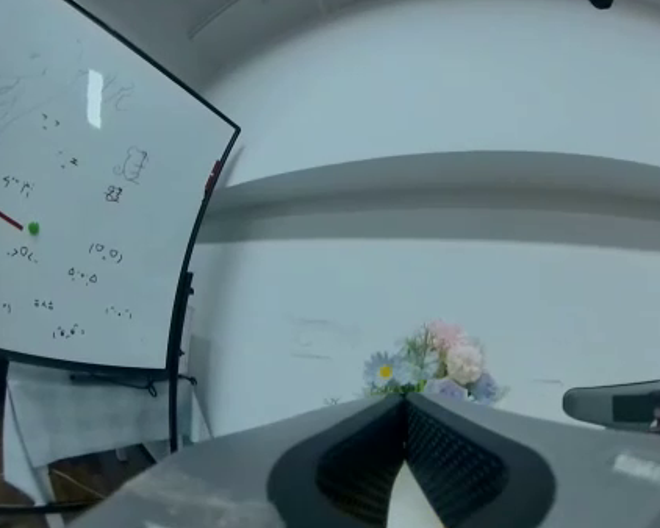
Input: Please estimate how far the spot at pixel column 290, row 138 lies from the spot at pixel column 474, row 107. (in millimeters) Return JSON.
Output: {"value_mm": 562}
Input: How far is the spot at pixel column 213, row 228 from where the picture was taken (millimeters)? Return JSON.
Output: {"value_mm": 1108}
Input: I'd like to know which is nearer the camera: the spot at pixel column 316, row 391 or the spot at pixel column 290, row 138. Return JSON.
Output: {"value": "spot at pixel column 316, row 391"}
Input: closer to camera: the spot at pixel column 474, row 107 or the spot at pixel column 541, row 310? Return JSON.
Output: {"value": "spot at pixel column 541, row 310"}
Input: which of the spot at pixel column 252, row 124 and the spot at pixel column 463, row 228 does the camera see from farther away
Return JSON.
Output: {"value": "spot at pixel column 252, row 124"}
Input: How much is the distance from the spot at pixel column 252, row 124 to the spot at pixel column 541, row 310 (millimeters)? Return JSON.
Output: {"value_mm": 1190}
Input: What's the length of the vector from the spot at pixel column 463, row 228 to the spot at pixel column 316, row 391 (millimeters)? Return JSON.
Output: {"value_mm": 589}
